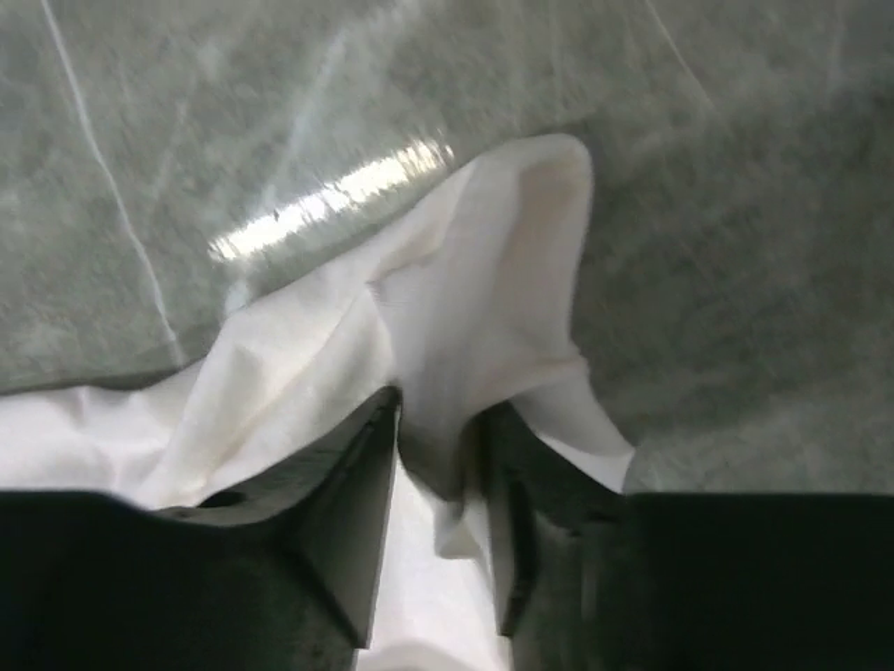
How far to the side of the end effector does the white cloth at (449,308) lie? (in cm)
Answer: 0.3 centimeters right
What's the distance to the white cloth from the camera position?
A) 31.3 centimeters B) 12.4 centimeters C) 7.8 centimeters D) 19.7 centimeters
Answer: B
